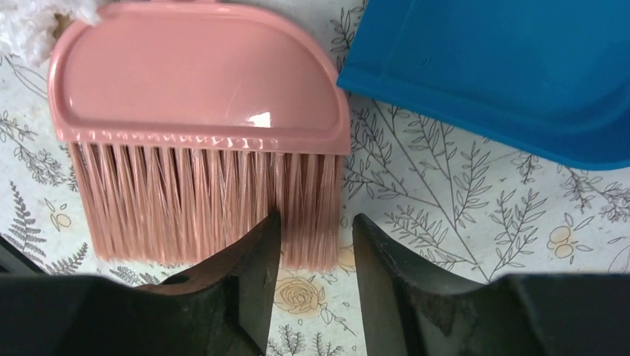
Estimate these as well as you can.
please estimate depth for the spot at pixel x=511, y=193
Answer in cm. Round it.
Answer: 14 centimeters
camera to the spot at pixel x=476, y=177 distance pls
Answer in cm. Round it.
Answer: 14 centimeters
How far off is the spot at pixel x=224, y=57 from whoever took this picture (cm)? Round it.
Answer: 12 centimeters
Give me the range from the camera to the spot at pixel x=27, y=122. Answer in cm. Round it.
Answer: 14 centimeters
